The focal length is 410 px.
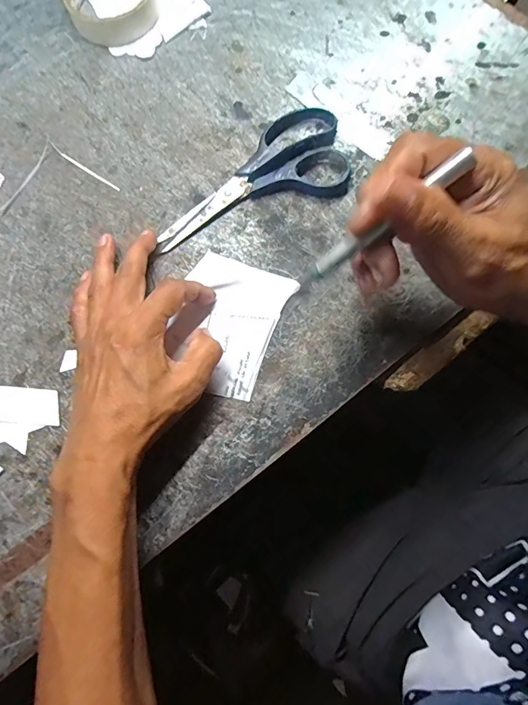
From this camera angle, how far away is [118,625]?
21.8 cm

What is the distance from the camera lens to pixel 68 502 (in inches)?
8.92

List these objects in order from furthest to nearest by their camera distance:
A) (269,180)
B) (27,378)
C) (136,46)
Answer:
(136,46), (269,180), (27,378)

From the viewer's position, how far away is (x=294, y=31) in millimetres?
372

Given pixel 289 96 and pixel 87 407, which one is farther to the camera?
pixel 289 96

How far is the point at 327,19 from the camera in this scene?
1.226 ft

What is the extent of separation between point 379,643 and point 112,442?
41.0cm

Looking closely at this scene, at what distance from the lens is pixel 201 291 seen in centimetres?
29.3

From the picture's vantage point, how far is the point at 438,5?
0.376 metres

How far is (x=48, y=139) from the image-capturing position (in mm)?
337

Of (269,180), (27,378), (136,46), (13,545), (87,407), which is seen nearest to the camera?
(87,407)

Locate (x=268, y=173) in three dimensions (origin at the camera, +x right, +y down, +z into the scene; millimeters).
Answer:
(3, -143, 326)

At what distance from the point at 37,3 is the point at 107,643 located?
52.4 centimetres

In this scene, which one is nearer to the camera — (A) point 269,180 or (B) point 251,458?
(B) point 251,458

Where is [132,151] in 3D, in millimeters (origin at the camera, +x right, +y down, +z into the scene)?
(-112, -169, 339)

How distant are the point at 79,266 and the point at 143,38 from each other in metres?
0.226

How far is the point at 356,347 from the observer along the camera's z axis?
11.86 inches

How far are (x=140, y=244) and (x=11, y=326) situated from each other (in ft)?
0.389

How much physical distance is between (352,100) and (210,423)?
0.968 feet

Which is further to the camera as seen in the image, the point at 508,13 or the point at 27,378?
the point at 508,13

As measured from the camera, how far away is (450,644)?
0.344 m

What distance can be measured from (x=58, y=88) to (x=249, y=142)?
0.177m

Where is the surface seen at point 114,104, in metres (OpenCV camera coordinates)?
(-0.131, -0.216, 0.348)
